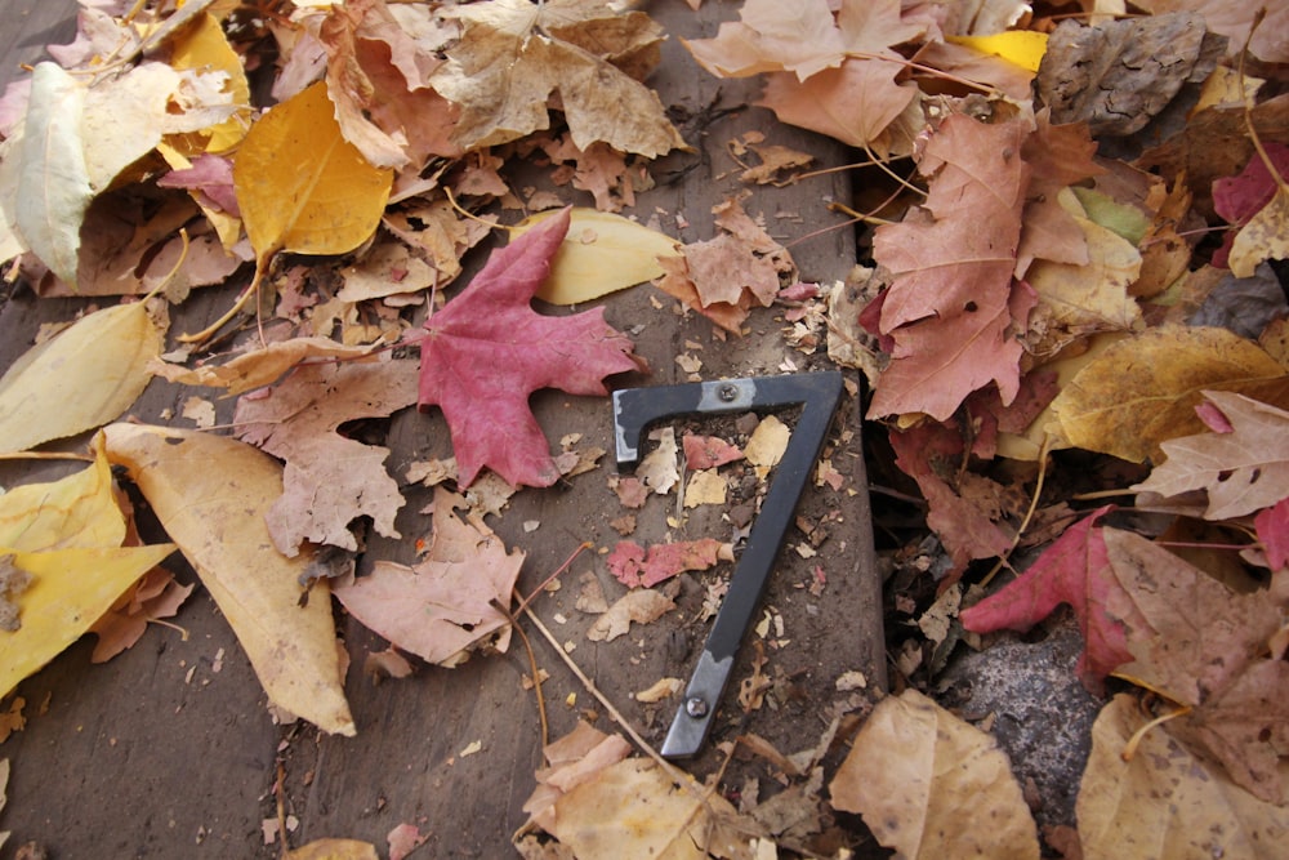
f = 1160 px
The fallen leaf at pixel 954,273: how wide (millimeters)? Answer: I'd say 42 mm.
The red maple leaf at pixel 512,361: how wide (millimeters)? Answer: I'd say 58 mm.
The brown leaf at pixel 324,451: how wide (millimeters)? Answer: I'd say 49 mm.
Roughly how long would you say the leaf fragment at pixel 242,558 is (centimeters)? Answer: 9.3 cm or so.
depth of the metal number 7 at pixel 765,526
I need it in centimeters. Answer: The camera is 29.2 cm from the metal number 7 at pixel 765,526.
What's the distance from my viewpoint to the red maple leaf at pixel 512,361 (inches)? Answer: It's about 12.4 in away.
